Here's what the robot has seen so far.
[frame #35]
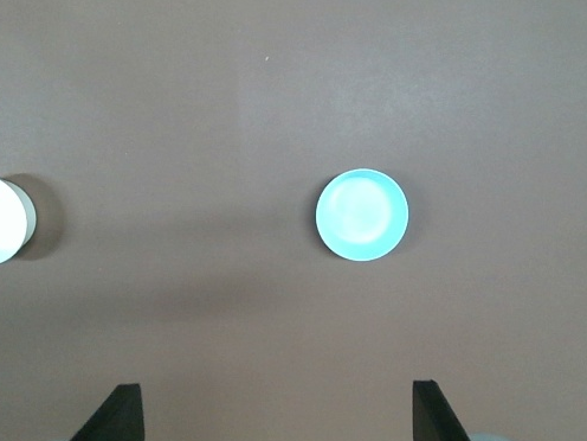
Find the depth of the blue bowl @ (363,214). That's 617 mm.
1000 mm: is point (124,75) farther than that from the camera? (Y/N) N
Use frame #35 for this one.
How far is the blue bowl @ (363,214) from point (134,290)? approx 340 mm
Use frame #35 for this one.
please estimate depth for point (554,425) Point (554,425) sits about 678 mm away.
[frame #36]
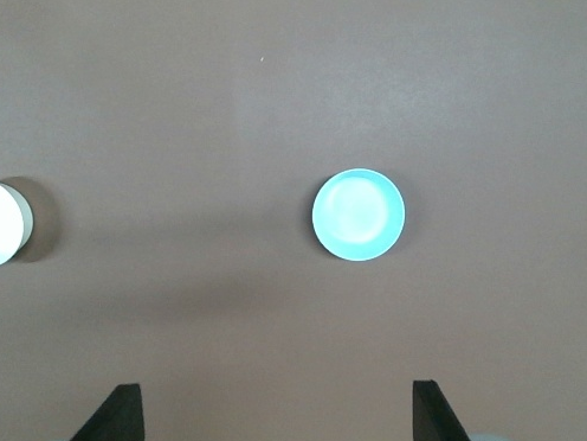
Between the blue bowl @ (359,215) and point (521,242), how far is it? Looks like 236 mm.
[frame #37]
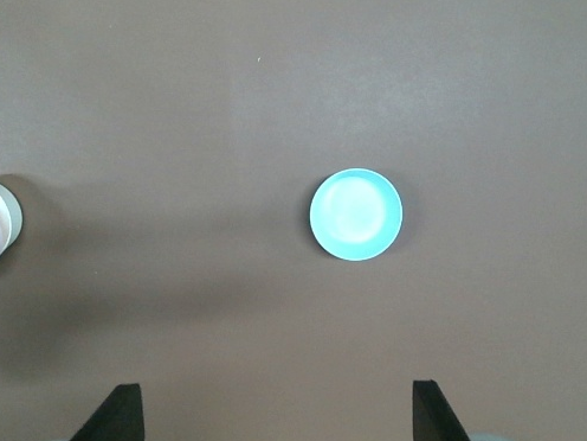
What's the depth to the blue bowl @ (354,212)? I'd say 617 mm.
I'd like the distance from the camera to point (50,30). Roughly 599 mm.
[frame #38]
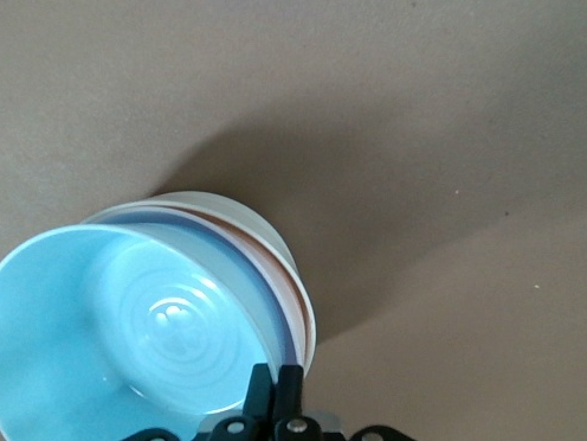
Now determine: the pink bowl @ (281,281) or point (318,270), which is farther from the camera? Point (318,270) is farther.
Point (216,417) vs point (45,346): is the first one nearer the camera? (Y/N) Y
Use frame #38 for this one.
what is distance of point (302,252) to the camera Looks like 226 mm.
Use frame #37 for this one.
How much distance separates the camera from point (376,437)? That's 683 mm.
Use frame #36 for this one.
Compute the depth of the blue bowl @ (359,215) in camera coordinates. That's 618 mm.
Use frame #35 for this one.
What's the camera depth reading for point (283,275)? About 648 mm.
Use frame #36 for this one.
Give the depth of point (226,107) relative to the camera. The camera is 611 mm from point (226,107).
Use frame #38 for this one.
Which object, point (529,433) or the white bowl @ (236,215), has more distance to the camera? Farther: point (529,433)
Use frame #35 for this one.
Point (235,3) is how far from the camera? Roughly 589 mm.
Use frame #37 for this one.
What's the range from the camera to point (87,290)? Depth: 657 mm.
